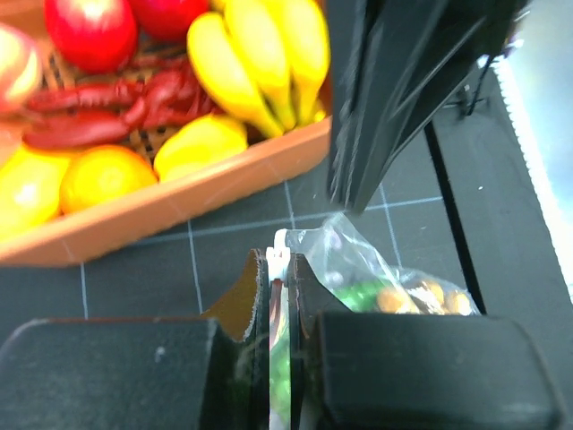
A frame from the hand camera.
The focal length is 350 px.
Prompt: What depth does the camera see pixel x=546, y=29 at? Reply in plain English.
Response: As far as I can tell, pixel x=546, y=29 is 480 mm from the camera.

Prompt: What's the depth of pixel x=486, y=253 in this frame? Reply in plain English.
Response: The distance between the lens and pixel x=486, y=253 is 397 mm.

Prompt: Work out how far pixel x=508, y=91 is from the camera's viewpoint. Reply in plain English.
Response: Seen from the camera, pixel x=508, y=91 lies at a depth of 449 mm.

